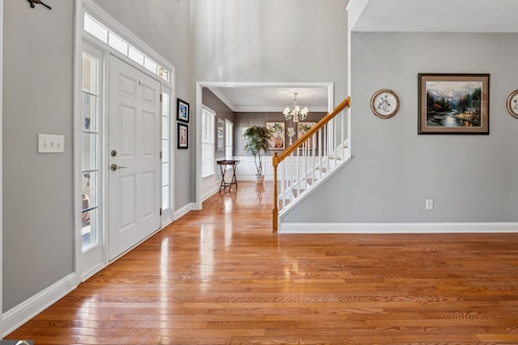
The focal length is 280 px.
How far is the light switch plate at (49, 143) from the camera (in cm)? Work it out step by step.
Opposite edges: (37, 143), (64, 143)
Actual size: about 18.4 cm
Apparent size = 64 - 37 = 27 px
Distance from the camera = focal length * actual size / apparent size = 280 * 18.4 / 27 = 190.8 cm
